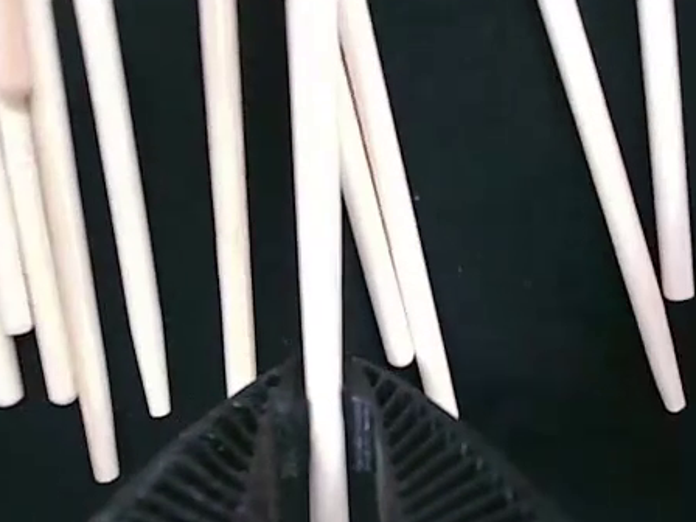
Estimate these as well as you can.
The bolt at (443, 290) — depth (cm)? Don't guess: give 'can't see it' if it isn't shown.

can't see it

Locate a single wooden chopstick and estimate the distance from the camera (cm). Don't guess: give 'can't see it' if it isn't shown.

(314, 160), 11.3 cm

